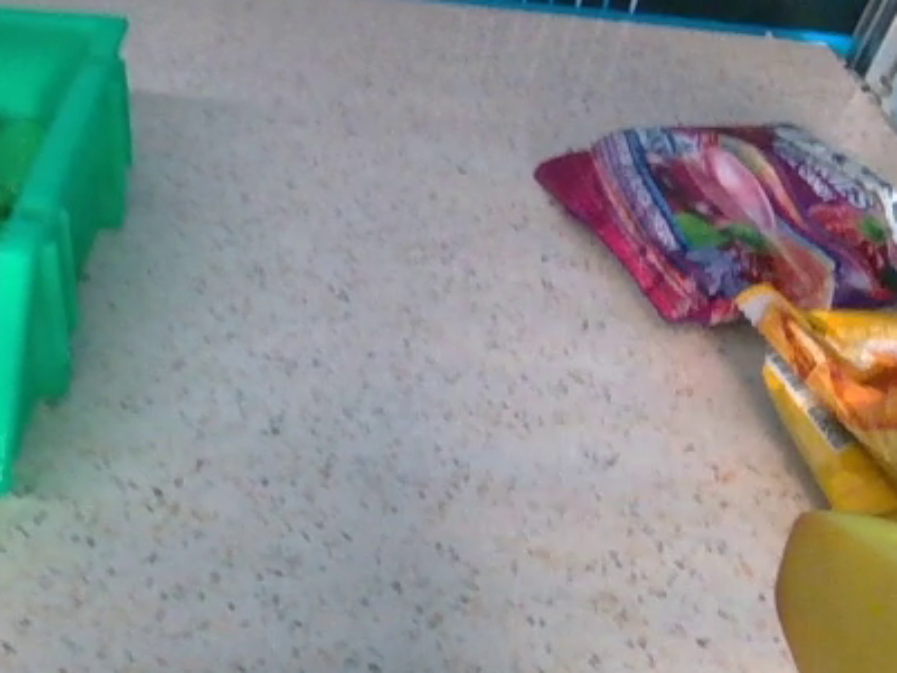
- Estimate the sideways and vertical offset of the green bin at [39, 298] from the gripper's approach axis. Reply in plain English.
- To center the green bin at [39, 298] on the tool axis, the gripper moves 0.084 meters left and 0.052 meters down.
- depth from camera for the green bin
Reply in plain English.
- The green bin appears at a camera distance of 0.246 meters.
